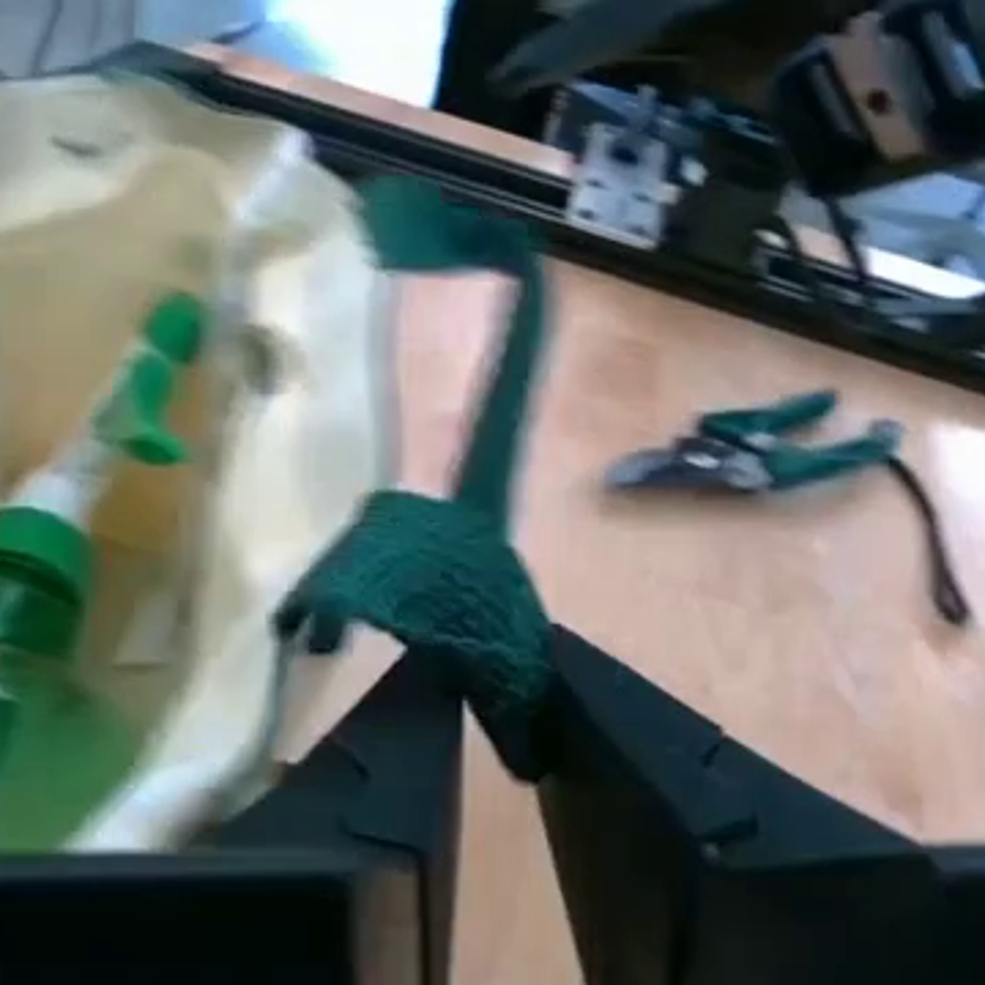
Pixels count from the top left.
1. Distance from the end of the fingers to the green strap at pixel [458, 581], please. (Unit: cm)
2.0cm
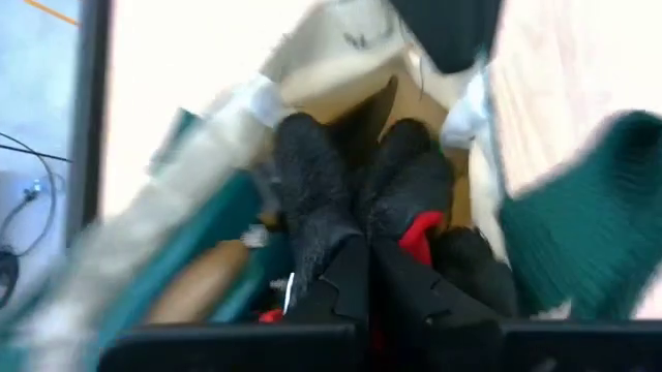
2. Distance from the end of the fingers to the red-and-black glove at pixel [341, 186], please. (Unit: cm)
2.1cm
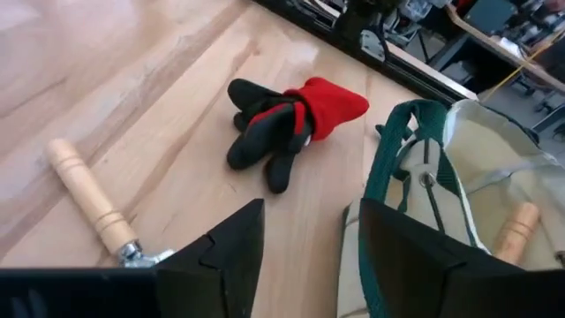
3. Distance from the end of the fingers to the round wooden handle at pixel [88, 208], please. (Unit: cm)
16.2cm
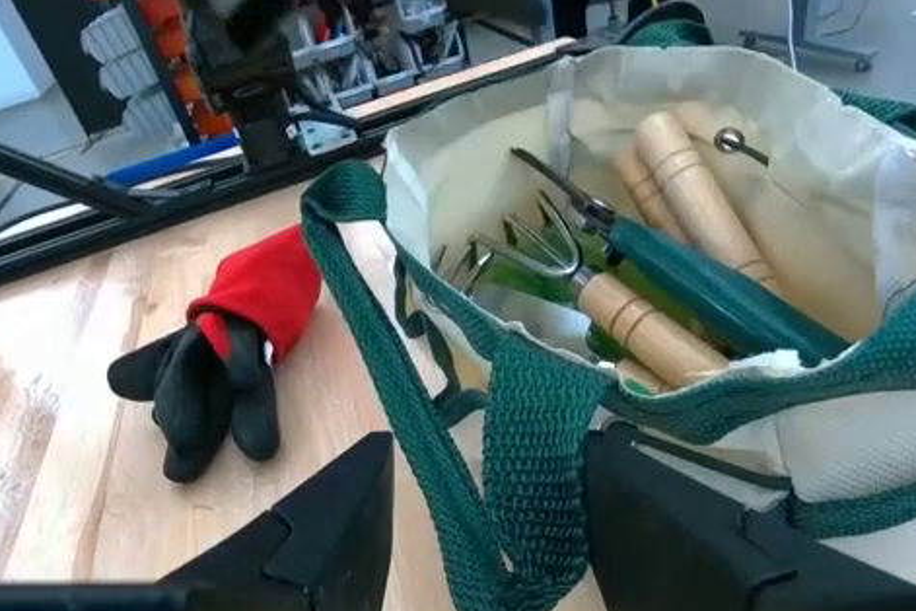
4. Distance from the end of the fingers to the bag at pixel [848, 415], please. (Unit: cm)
6.8cm
